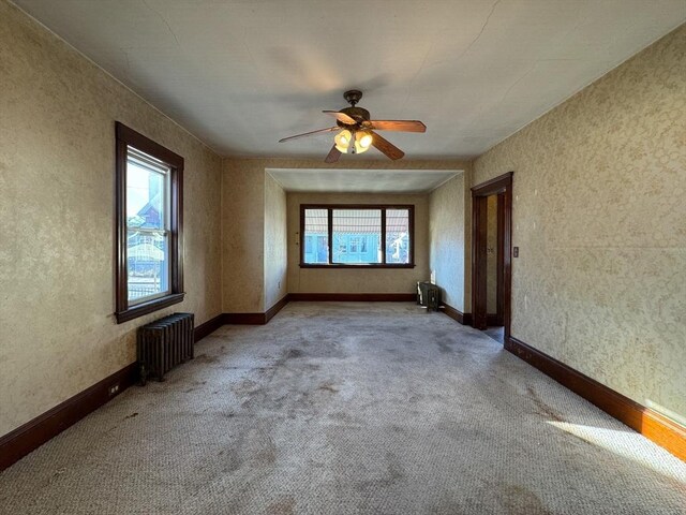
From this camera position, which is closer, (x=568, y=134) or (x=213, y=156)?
(x=568, y=134)

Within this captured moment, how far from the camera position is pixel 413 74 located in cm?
245

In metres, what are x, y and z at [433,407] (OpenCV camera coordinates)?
(0.71, 1.17, 2.40)

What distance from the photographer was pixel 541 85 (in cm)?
260

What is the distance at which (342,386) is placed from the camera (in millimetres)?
2752

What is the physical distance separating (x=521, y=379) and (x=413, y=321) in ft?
7.72

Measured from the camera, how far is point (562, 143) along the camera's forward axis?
287cm

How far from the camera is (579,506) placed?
1477 millimetres

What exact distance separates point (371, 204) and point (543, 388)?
528cm

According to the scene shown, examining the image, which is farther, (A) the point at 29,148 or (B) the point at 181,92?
(B) the point at 181,92

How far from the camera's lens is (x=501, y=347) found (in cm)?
389

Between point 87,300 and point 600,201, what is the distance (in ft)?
13.3

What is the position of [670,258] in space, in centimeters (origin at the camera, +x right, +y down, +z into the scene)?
(206, 0, 193)

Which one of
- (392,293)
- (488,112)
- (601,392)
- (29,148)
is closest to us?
(29,148)

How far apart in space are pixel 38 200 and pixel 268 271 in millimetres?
3437

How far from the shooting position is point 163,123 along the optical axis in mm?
3293

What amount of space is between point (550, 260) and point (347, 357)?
234 centimetres

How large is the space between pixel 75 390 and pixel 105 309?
1.98ft

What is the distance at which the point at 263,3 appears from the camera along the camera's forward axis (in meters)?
1.74

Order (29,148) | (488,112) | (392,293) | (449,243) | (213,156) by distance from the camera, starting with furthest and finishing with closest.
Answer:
(392,293) > (449,243) > (213,156) > (488,112) > (29,148)

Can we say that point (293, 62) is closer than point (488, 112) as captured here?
Yes

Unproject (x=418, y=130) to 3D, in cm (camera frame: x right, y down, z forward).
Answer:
(65, -110, 265)

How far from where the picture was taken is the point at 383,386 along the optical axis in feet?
9.05
